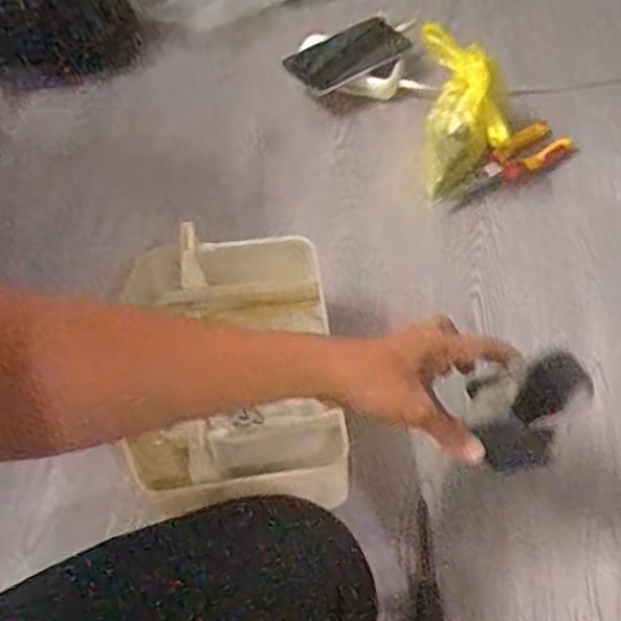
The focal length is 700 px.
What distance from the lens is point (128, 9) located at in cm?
99.6

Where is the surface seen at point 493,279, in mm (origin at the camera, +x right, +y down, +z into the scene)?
(204, -34, 762)

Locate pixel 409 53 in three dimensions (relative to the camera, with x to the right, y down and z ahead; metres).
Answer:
(0.132, -0.316, 0.930)

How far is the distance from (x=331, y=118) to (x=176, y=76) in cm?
27.4

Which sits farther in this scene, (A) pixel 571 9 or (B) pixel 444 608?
(A) pixel 571 9

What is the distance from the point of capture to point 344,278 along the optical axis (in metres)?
0.762

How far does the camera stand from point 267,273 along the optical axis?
642mm

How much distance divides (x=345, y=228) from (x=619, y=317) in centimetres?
32.8

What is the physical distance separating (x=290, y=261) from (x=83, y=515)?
11.22 inches

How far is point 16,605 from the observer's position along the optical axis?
0.437 metres

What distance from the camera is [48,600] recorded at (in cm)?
44.1

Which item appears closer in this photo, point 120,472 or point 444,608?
point 444,608

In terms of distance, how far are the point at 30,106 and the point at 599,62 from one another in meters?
0.774

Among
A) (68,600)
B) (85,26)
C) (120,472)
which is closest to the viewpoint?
(68,600)

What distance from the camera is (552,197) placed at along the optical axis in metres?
0.844

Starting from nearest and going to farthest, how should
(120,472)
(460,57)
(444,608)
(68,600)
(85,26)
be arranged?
(68,600) < (444,608) < (120,472) < (460,57) < (85,26)

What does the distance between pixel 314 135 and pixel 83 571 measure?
58.9 cm

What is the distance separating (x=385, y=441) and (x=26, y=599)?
0.276 meters

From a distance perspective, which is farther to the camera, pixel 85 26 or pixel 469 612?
pixel 85 26

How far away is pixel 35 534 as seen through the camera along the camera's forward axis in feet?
2.015

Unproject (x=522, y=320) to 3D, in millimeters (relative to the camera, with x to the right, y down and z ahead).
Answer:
(233, 11, 747)

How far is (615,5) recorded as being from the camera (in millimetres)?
1038

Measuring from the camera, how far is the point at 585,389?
492 millimetres
